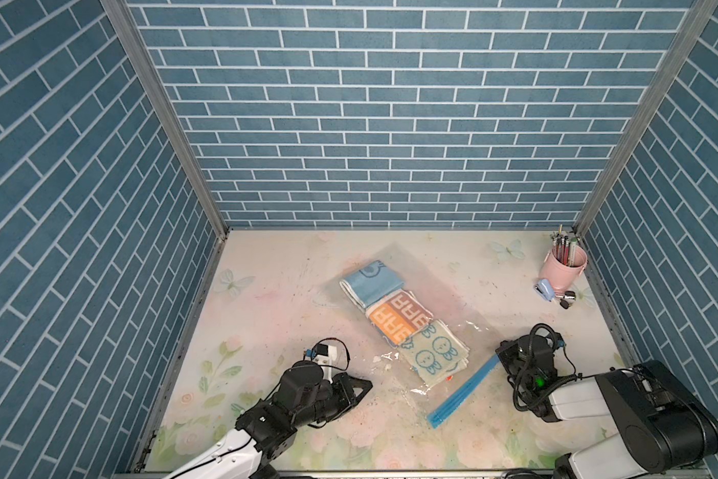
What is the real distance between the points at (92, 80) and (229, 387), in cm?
70.3
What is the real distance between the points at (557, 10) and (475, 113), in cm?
26.5
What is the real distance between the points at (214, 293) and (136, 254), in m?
0.265
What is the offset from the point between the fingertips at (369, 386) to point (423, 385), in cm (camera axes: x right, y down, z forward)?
12.2, 2.1, 7.0
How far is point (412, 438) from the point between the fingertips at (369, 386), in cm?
15.4
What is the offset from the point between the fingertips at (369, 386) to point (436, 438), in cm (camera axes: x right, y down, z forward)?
14.5, 12.0, 1.9
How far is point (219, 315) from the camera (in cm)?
103.8
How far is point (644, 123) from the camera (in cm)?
96.8
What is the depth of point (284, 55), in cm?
85.6
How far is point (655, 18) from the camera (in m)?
0.807
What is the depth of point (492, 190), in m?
1.153
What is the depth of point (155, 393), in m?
0.926
